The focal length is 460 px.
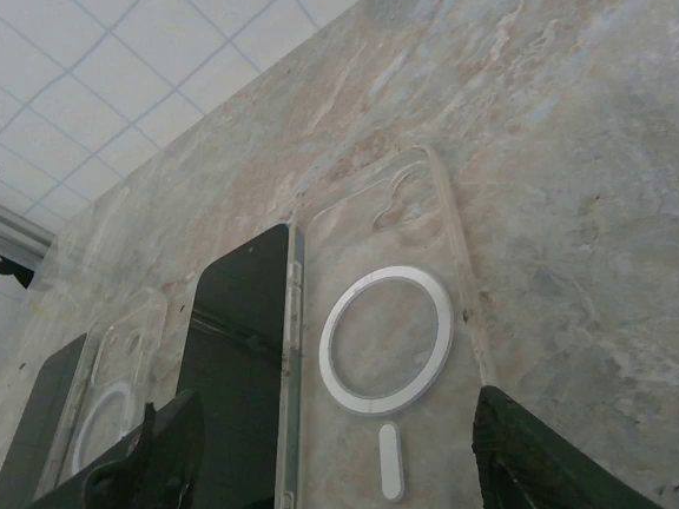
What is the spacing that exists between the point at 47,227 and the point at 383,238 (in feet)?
1.919

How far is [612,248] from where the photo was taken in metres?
0.133

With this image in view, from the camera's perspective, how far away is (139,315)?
1.000 feet

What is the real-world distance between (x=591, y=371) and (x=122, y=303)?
310 millimetres

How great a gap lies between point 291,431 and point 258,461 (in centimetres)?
1.5

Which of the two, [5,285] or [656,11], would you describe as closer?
[656,11]

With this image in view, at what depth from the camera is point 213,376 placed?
0.205 meters

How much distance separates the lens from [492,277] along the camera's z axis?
0.153 meters

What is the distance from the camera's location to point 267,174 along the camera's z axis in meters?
0.295

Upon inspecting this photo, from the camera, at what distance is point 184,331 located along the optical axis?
25.8 cm

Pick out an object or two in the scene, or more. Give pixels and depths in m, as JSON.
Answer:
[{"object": "phone case", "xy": [388, 317], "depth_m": 0.172}, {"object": "tabletop", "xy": [586, 139], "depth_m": 0.158}]

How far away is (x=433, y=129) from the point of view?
0.697 feet

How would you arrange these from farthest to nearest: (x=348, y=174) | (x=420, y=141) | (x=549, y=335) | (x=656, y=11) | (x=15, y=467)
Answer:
(x=15, y=467) → (x=348, y=174) → (x=420, y=141) → (x=656, y=11) → (x=549, y=335)

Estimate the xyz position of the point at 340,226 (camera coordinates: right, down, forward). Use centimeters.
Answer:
(0.0, -1.3, 21.8)

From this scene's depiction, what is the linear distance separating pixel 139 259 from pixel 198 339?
0.526 feet

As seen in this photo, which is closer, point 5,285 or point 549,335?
point 549,335

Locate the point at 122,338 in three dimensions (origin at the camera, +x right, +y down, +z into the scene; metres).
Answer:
(-0.144, 0.056, 0.303)

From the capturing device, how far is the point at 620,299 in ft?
0.409
